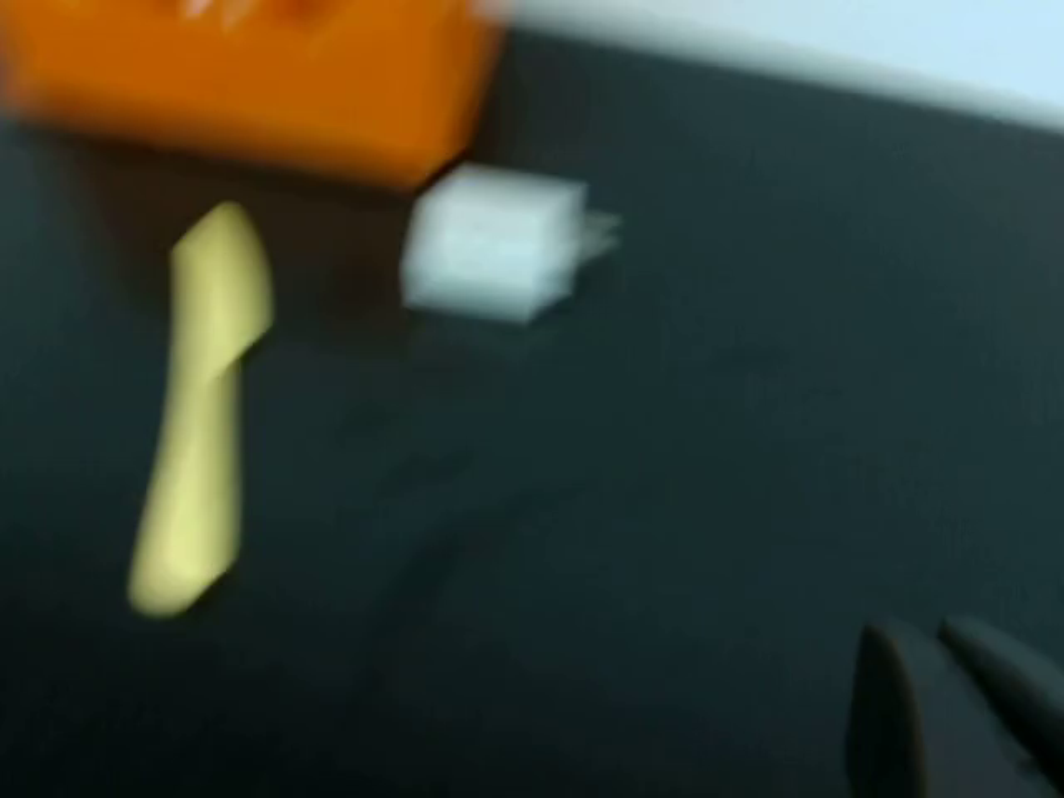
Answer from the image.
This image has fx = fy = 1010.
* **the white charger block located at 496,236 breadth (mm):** 72
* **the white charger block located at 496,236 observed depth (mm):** 386
